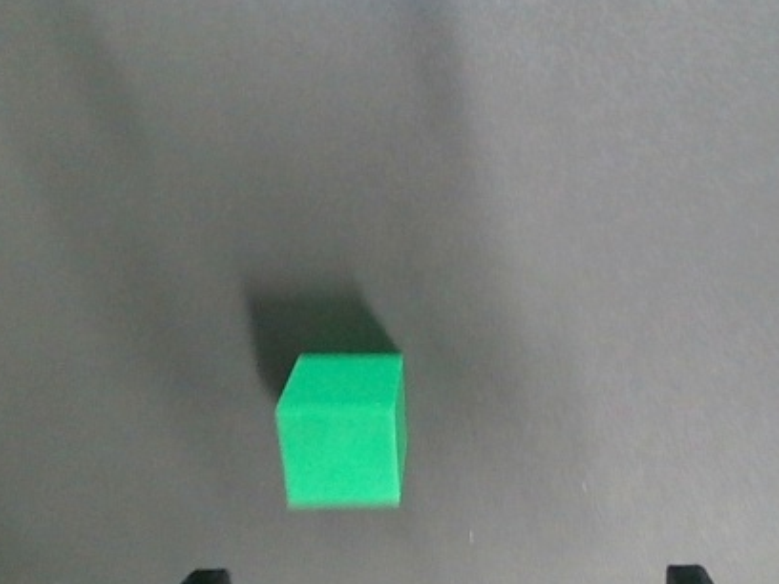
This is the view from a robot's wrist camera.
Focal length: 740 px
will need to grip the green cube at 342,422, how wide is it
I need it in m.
about 0.038 m
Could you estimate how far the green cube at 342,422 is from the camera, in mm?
about 220 mm
